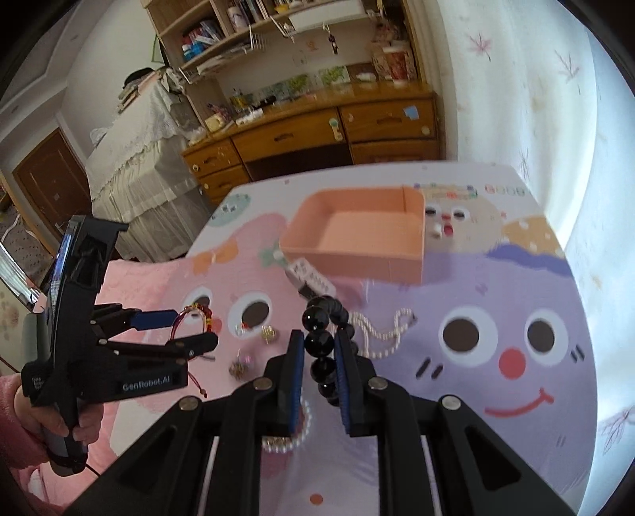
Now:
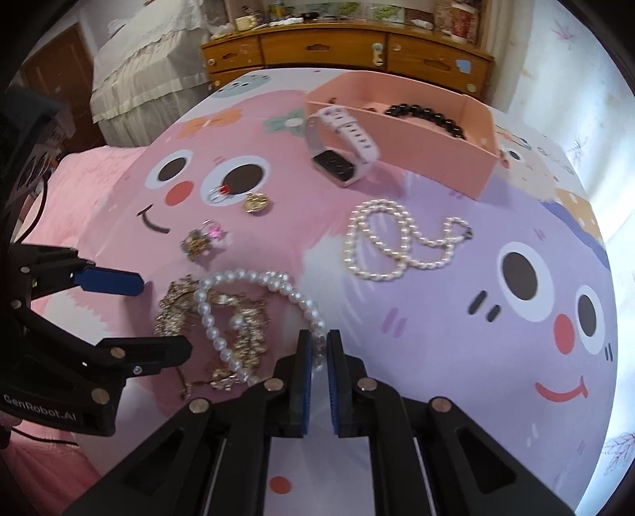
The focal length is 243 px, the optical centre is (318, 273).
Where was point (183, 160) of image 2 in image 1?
[206, 298]
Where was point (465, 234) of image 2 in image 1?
[410, 321]
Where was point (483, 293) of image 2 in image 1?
[428, 359]
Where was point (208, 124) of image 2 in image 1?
[214, 259]
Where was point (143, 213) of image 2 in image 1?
hidden
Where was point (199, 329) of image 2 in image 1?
hidden
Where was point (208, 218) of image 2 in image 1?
[240, 348]
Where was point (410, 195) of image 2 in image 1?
[368, 303]
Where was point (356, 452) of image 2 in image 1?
[356, 472]
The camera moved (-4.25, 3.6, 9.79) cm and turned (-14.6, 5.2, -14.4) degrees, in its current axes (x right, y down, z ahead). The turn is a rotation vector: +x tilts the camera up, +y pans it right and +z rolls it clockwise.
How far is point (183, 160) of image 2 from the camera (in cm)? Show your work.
In image 1: (206, 298)
Lens distortion: too large to triangulate
Estimated depth ~ 23.2 cm
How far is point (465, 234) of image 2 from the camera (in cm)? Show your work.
In image 1: (410, 321)
Lens distortion: too large to triangulate
Estimated depth ~ 15.5 cm
